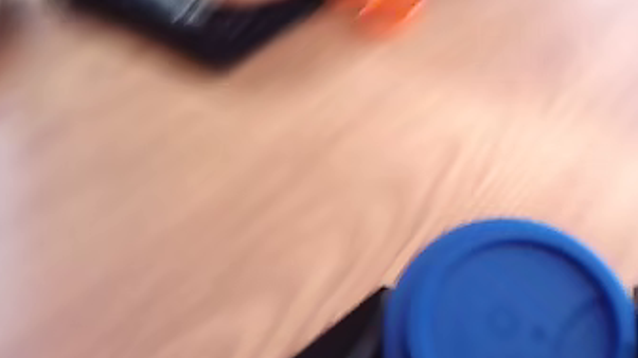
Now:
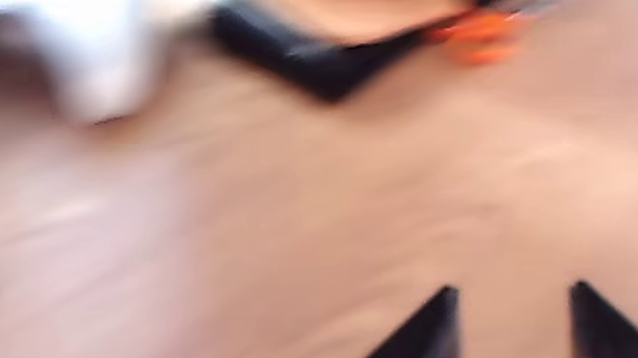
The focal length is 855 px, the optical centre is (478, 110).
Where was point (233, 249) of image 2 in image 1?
[84, 239]
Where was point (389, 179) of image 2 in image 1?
[279, 157]
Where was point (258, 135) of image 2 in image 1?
[119, 108]
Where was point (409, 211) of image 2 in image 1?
[305, 193]
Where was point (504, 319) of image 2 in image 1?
hidden
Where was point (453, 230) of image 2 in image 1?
[357, 213]
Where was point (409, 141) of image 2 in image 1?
[304, 115]
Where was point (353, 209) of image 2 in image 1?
[236, 191]
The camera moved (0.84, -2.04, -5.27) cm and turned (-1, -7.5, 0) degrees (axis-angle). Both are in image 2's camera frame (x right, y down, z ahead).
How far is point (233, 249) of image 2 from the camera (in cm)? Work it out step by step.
In image 1: (84, 239)
Lens distortion: small
With the camera's turn undone = (84, 239) rotated by (1, 7.5, 0) degrees = (213, 218)
Disparity in y = 218 - 249 = -31 px
Pixels from centre = 218 - 110 = 108 px
Depth = (focal length * move down - pixels from centre * move ahead) / disparity = (855 * (-2.04) - 108 * (-5.27)) / (-31) = (-1744.2 - (-569.16)) / (-31) = -1175.04 / (-31) = 37.9 cm
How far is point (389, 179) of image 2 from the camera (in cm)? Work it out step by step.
In image 1: (279, 157)
Lens distortion: small
With the camera's turn undone = (279, 157) rotated by (1, 7.5, 0) degrees = (394, 141)
Disparity in y = 141 - 179 = -38 px
Pixels from centre = 141 - 110 = 31 px
Depth = (focal length * move down - pixels from centre * move ahead) / disparity = (855 * (-2.04) - 31 * (-5.27)) / (-38) = (-1744.2 - (-163.37)) / (-38) = -1580.83 / (-38) = 41.6 cm
